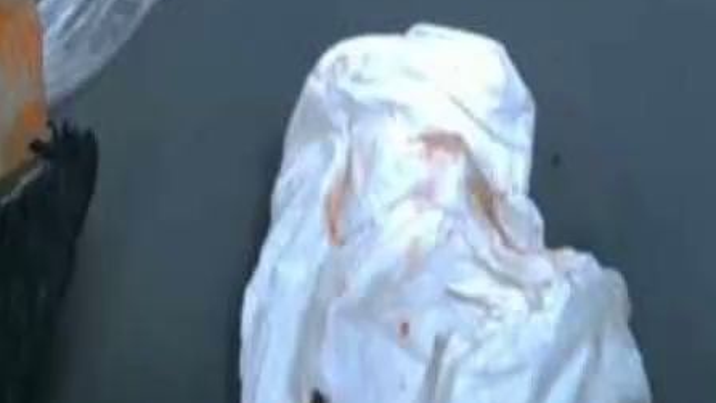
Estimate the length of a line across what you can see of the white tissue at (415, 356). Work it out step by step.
Real size ≈ 6.6 cm
Opposite edges: (241, 332), (647, 388)
Apparent size = √((647 - 241)² + (388 - 332)²) = 410 px
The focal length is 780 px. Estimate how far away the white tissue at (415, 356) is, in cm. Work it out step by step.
Depth = focal length × real size / apparent size = 780 × 6.6 / 410 = 12.6 cm
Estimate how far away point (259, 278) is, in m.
0.13
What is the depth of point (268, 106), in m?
0.17
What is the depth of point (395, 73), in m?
0.13
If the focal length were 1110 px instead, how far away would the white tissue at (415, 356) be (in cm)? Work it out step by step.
Depth = focal length × real size / apparent size = 1110 × 6.6 / 410 = 17.9 cm
